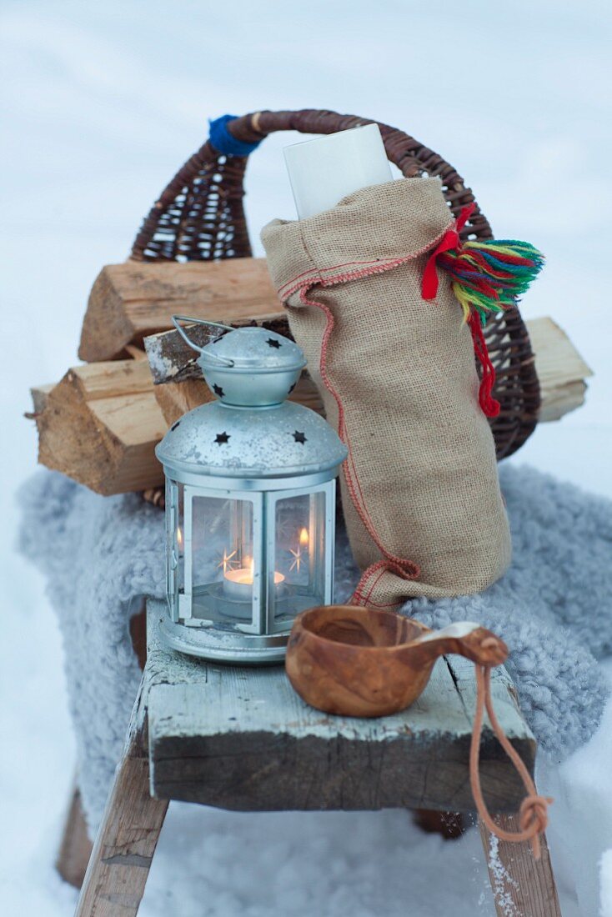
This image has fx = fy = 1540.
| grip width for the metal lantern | 104 mm |
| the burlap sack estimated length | 280 mm |
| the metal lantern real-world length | 207 mm |
